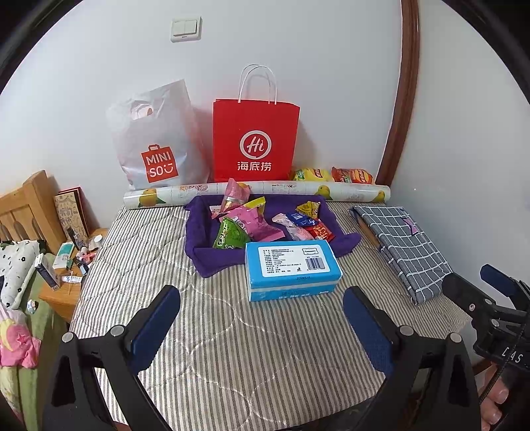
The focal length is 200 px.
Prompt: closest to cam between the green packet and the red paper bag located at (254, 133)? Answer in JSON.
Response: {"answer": "green packet"}

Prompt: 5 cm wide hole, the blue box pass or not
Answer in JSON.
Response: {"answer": false}

